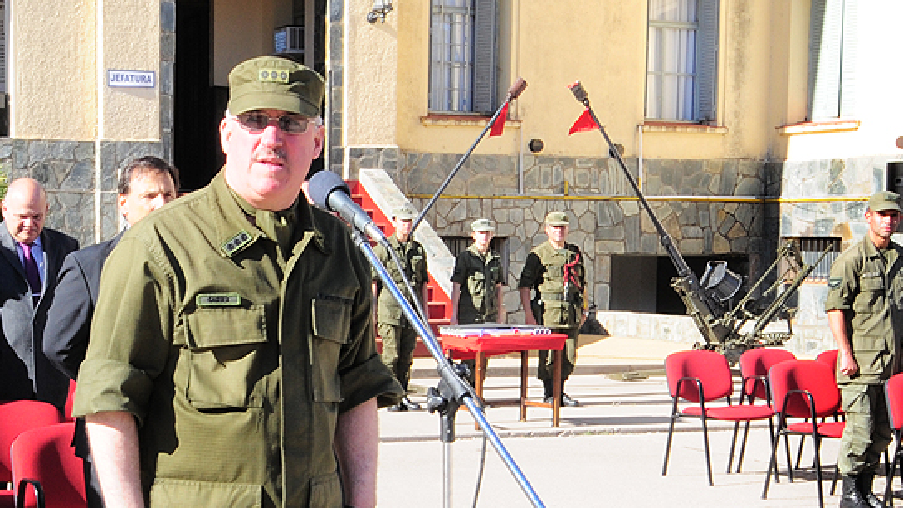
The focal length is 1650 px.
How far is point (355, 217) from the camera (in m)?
3.596
